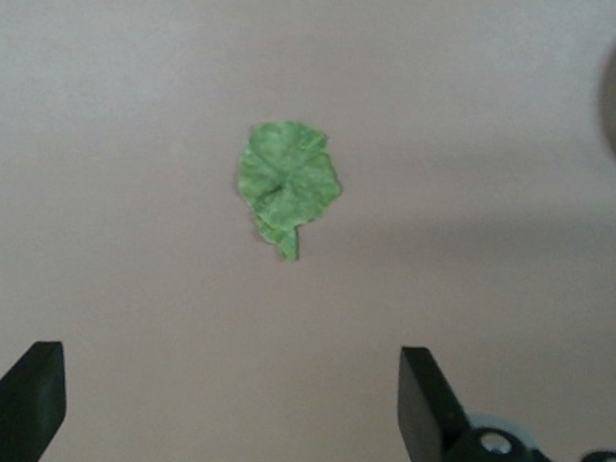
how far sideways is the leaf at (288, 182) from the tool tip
3.0 cm to the right

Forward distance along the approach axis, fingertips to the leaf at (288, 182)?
44.6 cm

